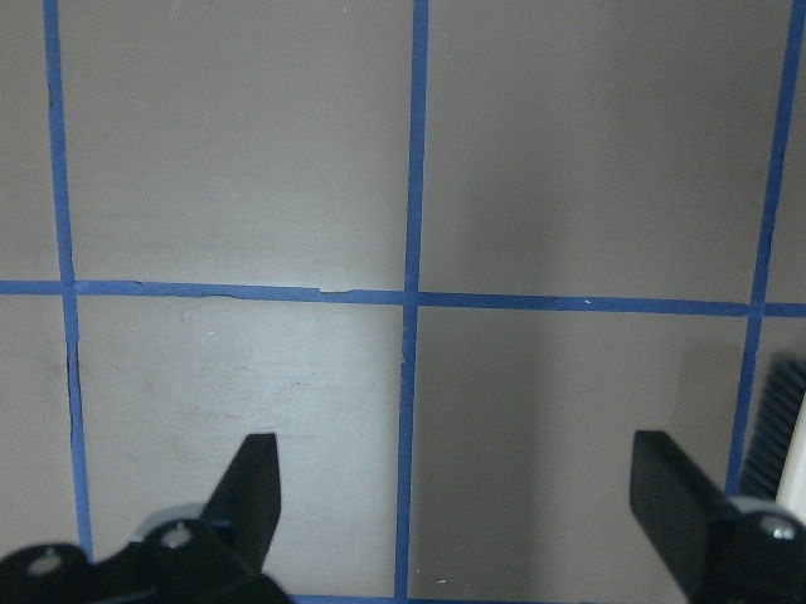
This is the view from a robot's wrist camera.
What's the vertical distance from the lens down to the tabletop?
40.0 centimetres.

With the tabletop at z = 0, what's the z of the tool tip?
25.0 centimetres.

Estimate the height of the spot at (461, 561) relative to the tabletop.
0.0 centimetres.

